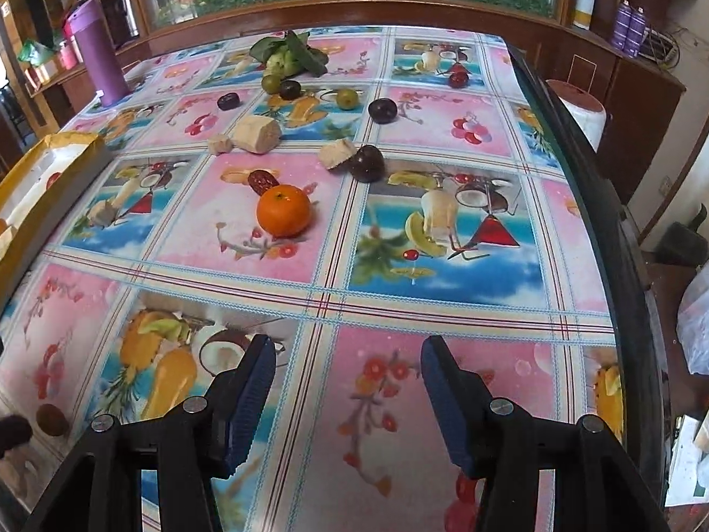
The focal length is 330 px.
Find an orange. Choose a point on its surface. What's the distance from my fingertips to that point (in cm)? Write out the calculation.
Where the fingertips would meet: at (346, 347), depth ≈ 12.9 cm
Orange: at (282, 211), depth ≈ 20.1 cm
Ahead = object depth − fingertip depth = 20.1 − 12.9 = 7.2 cm
Right of the fingertips ≈ -3.9 cm
Down from the fingertips ≈ -6.4 cm
Total distance = √(ahead² + right² + down²) = √(7.2² + (-3.9)² + (-6.4)²) = 10.4 cm
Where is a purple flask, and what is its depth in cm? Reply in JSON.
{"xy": [99, 57], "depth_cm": 38.5}
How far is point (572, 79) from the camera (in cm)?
91.5
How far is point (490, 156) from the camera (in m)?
0.259
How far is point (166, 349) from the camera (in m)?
0.173
